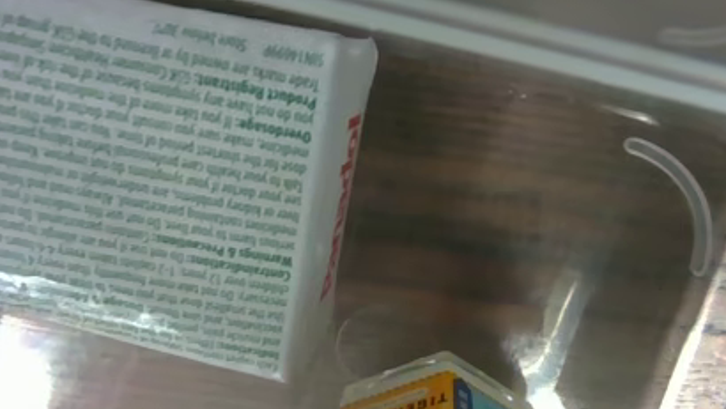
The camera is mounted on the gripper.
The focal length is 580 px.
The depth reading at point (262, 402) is 13cm.
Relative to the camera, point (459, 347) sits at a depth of 12cm.
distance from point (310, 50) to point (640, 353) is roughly 9cm
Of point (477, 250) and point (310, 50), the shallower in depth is point (310, 50).
